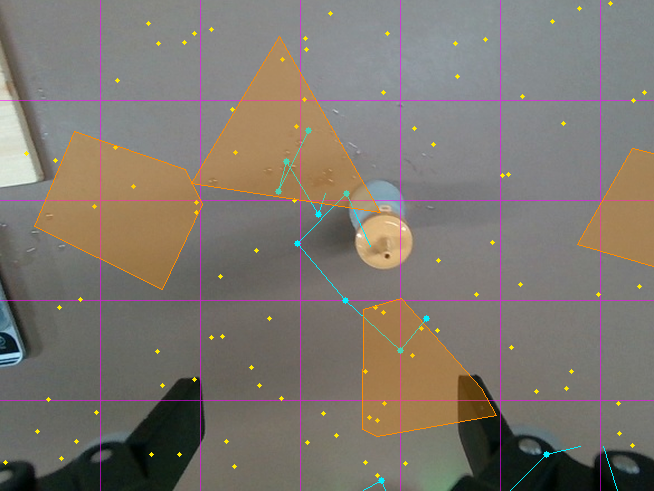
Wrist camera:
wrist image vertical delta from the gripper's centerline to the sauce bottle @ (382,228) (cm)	up by 3
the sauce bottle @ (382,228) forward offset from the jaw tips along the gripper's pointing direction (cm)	24
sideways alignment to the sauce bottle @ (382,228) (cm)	right by 3
